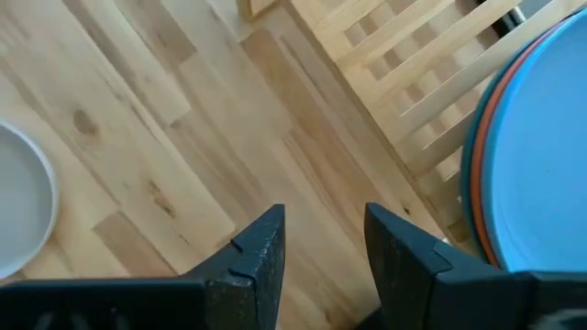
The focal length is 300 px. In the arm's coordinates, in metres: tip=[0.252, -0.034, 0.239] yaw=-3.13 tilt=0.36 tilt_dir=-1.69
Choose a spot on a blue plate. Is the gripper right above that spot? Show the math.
Blue plate: at (535, 157)
Going straight down, the gripper lands at: (297, 180)
Gap right in the image ≈ 0.137 m
Gap up in the image ≈ 0.024 m
Image right, in the arm's axes = (cos(yaw), sin(yaw)) = (cos(-3.13), sin(-3.13)) = (-1.000, -0.012)
Image up, in the arm's axes = (-sin(yaw), cos(yaw)) = (0.012, -1.000)
Move = gap right * image right + gap up * image up = 0.137 * (-1.000, -0.012) + 0.024 * (0.012, -1.000) = (-0.137, -0.026) m
Goal = tip + move = (0.252, -0.034) + (-0.137, -0.026) = (0.115, -0.060) m
Length of the move = sqrt((-0.137)^2 + (-0.026)^2) = 0.139 m
Lined up (within 0.02 m)? 0.139 >= 0.02, so no
